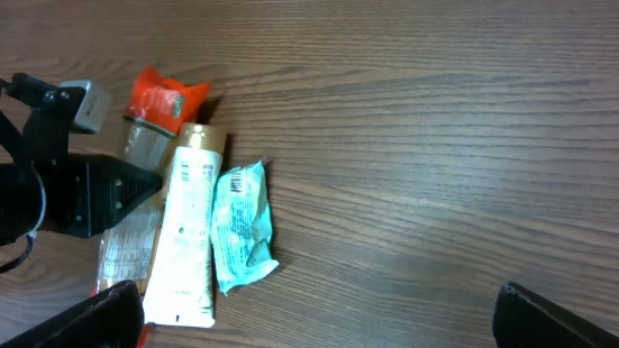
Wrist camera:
point (556,272) depth estimate: 294 mm
distance camera to point (166,117): 386 mm
depth diff point (151,340) - point (62,330): 353 mm
point (556,272) to point (461,146) straight line: 129 mm
point (282,39) depth from viewpoint: 400 mm
